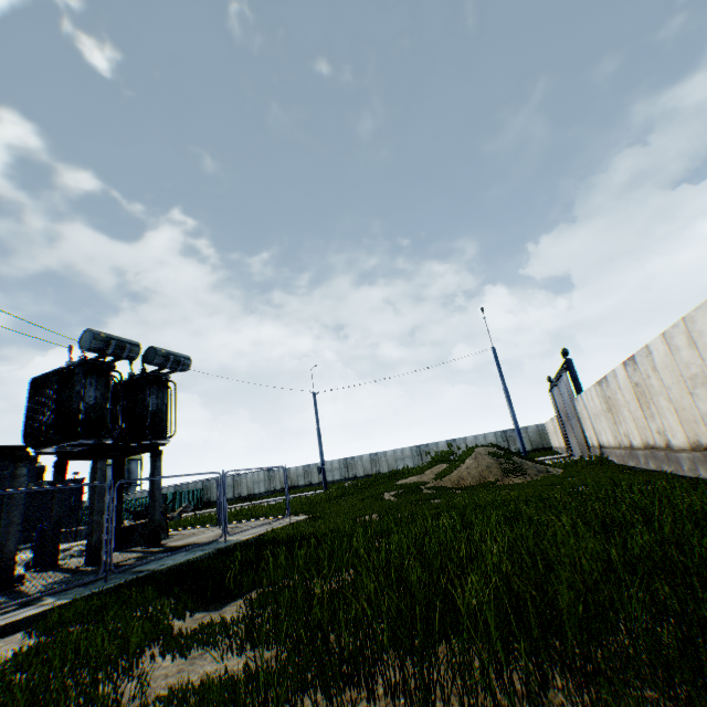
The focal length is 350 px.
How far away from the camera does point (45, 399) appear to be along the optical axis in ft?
39.1

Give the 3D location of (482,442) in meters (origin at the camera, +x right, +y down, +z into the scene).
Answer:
(16.25, 11.23, 44.62)

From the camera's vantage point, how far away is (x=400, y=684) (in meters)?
2.89

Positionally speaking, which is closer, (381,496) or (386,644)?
(386,644)

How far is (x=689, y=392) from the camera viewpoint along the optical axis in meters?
8.43

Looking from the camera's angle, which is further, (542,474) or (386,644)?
(542,474)

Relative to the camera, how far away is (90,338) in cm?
1217

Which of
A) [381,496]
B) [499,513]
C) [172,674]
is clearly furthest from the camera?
[381,496]

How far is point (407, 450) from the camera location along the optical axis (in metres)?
48.1

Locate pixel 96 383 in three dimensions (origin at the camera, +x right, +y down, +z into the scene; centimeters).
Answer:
(-907, 107, 1248)

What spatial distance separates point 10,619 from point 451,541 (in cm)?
772

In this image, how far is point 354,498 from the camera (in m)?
16.4

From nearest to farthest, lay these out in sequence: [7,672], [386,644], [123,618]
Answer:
[386,644] → [7,672] → [123,618]

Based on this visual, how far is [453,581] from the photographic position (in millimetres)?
4012

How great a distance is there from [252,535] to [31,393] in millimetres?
9220

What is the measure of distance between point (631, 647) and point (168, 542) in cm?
1505

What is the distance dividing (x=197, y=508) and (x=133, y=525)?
3182 cm

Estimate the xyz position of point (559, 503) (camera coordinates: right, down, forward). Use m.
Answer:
(4.51, 3.27, 7.73)

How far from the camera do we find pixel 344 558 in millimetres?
6445

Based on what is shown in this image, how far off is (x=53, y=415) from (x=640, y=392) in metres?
19.1

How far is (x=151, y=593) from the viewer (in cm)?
628

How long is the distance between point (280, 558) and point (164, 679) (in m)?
3.10

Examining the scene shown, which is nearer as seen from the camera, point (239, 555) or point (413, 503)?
point (239, 555)
